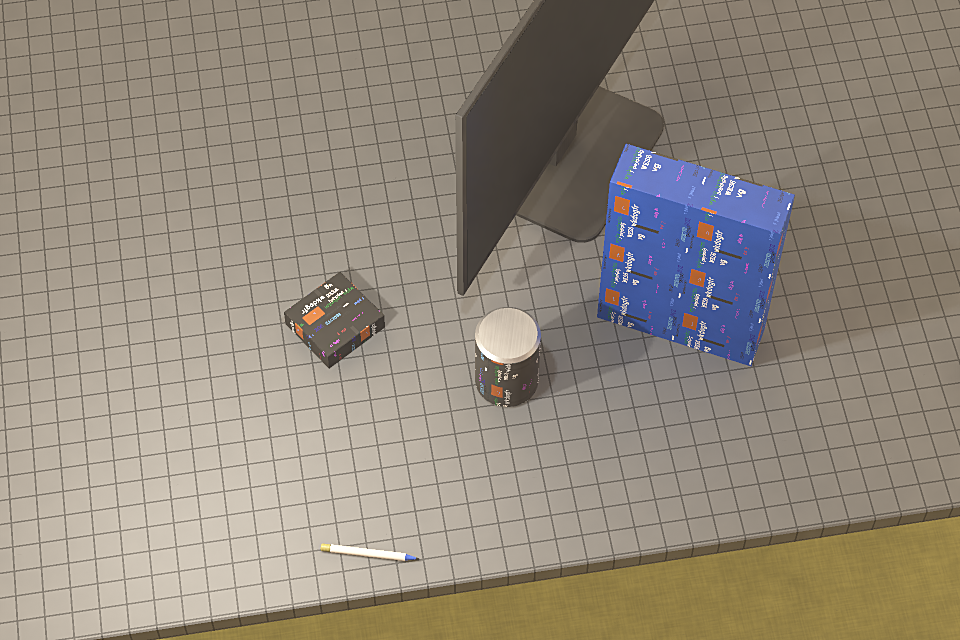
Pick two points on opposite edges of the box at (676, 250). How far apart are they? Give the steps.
True span ≈ 19.5 cm
Edges: (605, 229), (774, 280)
Span in the image = √((774 − 605)² + (280 − 229)²) = 177 px
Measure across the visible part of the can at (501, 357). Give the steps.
True span ≈ 7.2 cm
Edges: (475, 357), (539, 357)
Span in the image = 539 − 475 = 64 px
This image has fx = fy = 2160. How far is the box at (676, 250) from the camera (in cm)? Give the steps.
Depth = focal length × true span ÷ span in the image = 2160 × 19.5 ÷ 177 = 238.0 cm
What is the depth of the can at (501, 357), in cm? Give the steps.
Depth = focal length × true span ÷ span in the image = 2160 × 7.2 ÷ 64 = 243.0 cm
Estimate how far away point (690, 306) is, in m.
2.469
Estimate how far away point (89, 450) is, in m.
2.472
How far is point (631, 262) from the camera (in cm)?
243.7
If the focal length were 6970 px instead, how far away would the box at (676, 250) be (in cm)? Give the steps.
Depth = focal length × true span ÷ span in the image = 6970 × 19.5 ÷ 177 = 767.9 cm
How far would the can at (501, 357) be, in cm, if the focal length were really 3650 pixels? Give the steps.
Depth = focal length × true span ÷ span in the image = 3650 × 7.2 ÷ 64 = 410.6 cm
